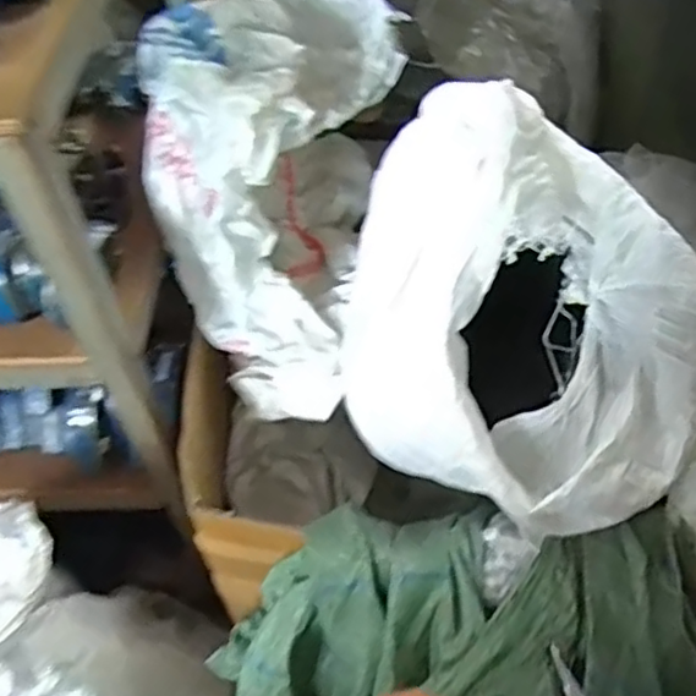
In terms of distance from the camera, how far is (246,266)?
89.5 centimetres

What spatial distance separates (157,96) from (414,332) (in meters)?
0.415

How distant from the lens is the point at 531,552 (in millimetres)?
753

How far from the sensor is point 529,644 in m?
0.756

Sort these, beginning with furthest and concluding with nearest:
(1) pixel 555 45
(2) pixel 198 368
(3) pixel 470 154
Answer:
(1) pixel 555 45, (2) pixel 198 368, (3) pixel 470 154

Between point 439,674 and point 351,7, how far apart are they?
30.05 inches

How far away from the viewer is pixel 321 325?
98.8 cm

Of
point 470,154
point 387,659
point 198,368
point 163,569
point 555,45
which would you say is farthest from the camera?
point 555,45

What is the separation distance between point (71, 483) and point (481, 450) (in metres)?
0.619

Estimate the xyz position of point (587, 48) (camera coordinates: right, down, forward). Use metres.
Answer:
(0.516, -0.646, 1.654)

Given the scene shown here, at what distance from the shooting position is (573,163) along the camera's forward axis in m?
0.637

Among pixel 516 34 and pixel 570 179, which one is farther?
pixel 516 34

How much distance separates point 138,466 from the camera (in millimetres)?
1023

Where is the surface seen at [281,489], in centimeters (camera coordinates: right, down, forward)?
(-8.9, 19.2, 105.5)

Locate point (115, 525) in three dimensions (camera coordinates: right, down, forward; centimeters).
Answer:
(-33.5, 25.5, 112.4)

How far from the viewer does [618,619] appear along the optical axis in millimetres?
723

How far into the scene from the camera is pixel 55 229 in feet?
2.312

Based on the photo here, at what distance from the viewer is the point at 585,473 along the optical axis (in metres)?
0.646

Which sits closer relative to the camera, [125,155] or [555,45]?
[125,155]

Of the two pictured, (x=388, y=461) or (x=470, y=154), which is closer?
(x=470, y=154)

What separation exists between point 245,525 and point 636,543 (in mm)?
396

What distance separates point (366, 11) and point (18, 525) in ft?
2.312

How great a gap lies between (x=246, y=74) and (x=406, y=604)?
1.903ft
